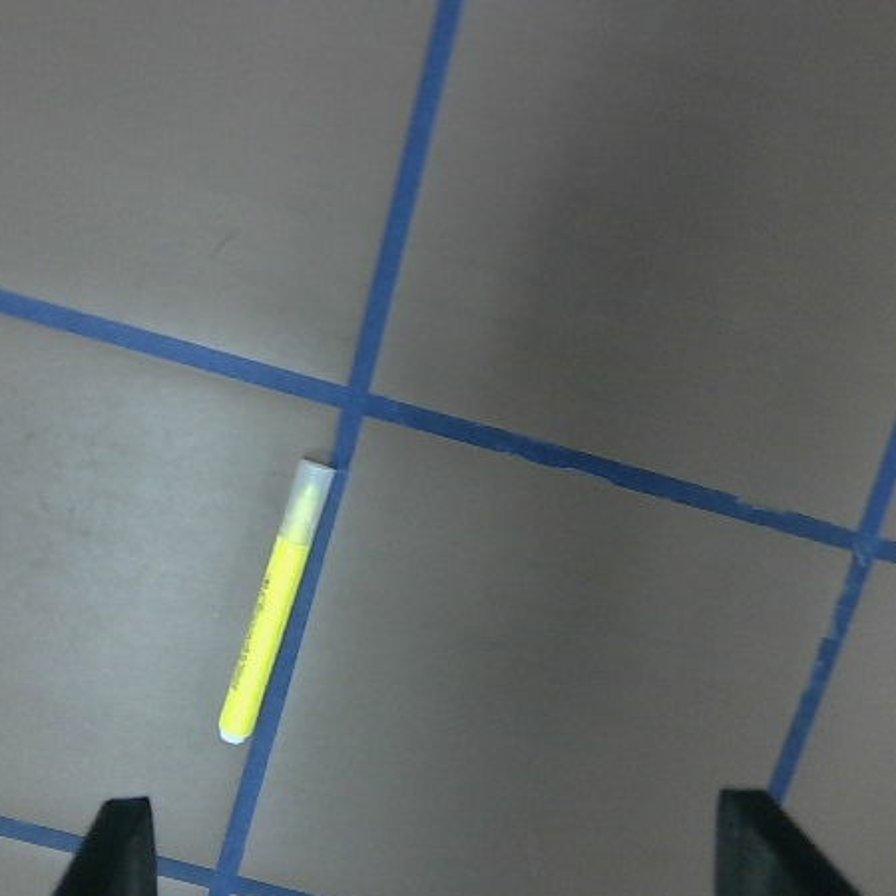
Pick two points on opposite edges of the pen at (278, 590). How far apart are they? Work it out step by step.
Real span ≈ 13.3 cm
Endpoints: (231, 743), (317, 465)
Apparent span = √((317 − 231)² + (743 − 465)²) = 291 px
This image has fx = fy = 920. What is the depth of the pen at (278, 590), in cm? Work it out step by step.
Depth = focal length × real span / apparent span = 920 × 13.3 / 291 = 42.0 cm
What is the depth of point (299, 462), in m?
0.406
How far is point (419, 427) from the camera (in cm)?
40.7
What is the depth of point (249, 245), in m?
0.392
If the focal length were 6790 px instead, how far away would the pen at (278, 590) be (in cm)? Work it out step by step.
Depth = focal length × real span / apparent span = 6790 × 13.3 / 291 = 310.3 cm
